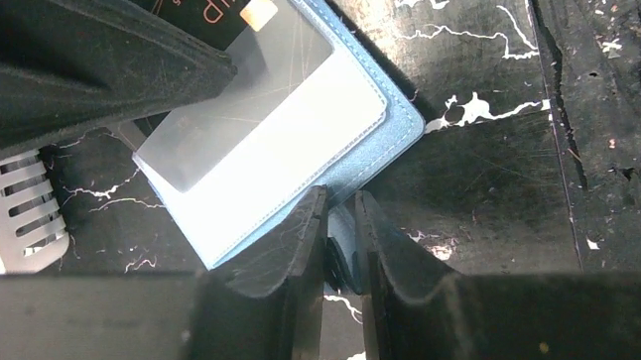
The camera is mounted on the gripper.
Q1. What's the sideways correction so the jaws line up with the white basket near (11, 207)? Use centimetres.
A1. left 15 cm

